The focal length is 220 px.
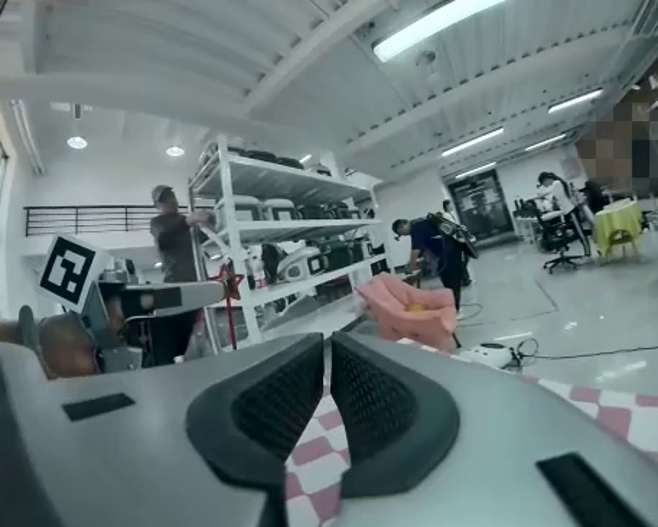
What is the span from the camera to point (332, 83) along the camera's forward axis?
1.883 meters

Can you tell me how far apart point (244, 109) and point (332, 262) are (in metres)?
1.843

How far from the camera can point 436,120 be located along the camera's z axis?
9.942ft

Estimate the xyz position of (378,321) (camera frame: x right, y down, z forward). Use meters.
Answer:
(0.398, 0.470, 1.737)

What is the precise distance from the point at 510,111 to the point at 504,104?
467 mm

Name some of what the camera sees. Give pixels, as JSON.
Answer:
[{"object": "star", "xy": [231, 285]}]

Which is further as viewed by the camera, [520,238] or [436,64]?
[520,238]

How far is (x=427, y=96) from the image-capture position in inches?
92.61

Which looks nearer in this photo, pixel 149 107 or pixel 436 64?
pixel 149 107

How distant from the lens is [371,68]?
5.721 ft

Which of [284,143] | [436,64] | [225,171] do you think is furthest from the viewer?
[284,143]

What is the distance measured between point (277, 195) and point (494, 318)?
276.7 centimetres

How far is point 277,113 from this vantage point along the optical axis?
2217 mm

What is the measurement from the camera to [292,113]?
7.503ft

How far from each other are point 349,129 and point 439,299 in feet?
9.018

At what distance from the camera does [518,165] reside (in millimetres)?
4106

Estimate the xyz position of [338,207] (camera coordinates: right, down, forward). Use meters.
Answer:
(0.097, -0.572, 2.161)

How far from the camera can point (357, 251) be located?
2.331m
